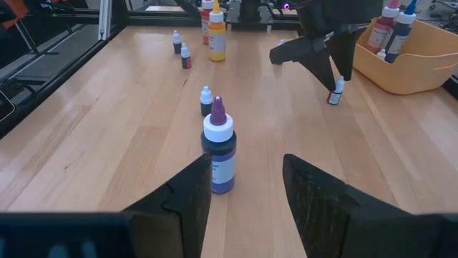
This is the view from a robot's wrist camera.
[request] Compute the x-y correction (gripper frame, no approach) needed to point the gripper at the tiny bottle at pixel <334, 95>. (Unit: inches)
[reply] To line the gripper up with the tiny bottle at pixel <334, 95> in its own frame, it should move 6.1 inches to the right and 1.0 inches down.
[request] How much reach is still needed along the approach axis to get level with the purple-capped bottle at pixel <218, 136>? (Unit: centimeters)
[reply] The purple-capped bottle at pixel <218, 136> is 9.4 centimeters ahead.
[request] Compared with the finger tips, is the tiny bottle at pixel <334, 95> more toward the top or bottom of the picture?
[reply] The tiny bottle at pixel <334, 95> is nearer the top of the picture than the finger tips.
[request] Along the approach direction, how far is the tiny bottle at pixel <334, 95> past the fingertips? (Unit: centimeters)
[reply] About 26.4 centimeters, forward only.
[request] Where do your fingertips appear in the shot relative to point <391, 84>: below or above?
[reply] The fingertips appear below point <391, 84> in the shot.
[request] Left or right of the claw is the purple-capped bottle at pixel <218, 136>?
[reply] The answer is left.
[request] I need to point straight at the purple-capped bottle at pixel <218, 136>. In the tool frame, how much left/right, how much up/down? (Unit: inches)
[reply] The sideways and vertical offset from the gripper's axis to the purple-capped bottle at pixel <218, 136> is 0.8 inches to the left and 0.9 inches down.
